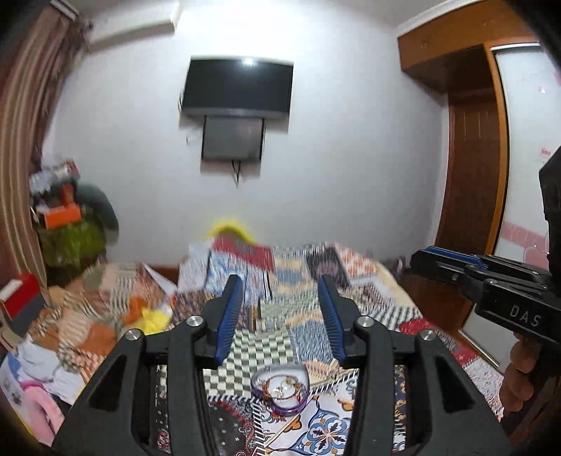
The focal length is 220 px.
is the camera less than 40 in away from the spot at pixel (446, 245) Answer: No.
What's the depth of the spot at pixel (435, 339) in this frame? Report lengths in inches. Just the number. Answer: 2.5
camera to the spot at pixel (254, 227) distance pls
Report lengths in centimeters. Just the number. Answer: 154.8
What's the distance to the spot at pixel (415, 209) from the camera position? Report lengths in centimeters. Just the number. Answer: 180.6
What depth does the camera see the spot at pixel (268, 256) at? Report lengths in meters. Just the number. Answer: 0.889
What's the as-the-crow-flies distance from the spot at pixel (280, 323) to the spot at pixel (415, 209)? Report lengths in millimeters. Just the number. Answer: 1901
